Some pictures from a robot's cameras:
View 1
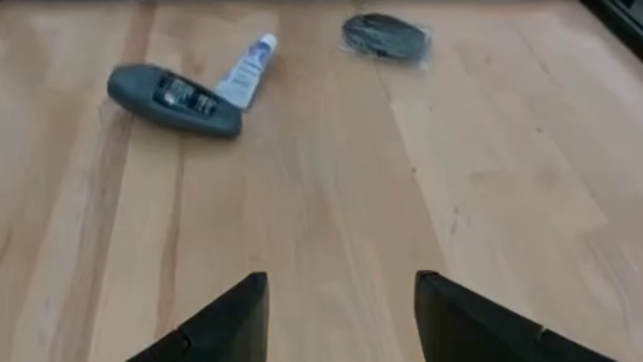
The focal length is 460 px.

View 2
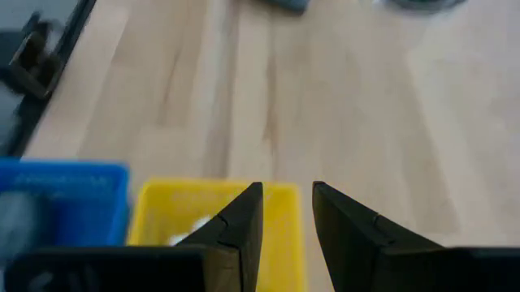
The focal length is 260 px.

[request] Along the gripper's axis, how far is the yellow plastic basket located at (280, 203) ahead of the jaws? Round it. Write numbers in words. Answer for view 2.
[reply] Eight centimetres
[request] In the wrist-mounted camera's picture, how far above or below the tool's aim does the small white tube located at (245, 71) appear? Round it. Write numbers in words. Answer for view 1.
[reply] Up: three centimetres
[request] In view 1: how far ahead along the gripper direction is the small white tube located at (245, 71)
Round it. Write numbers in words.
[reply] Thirty-six centimetres
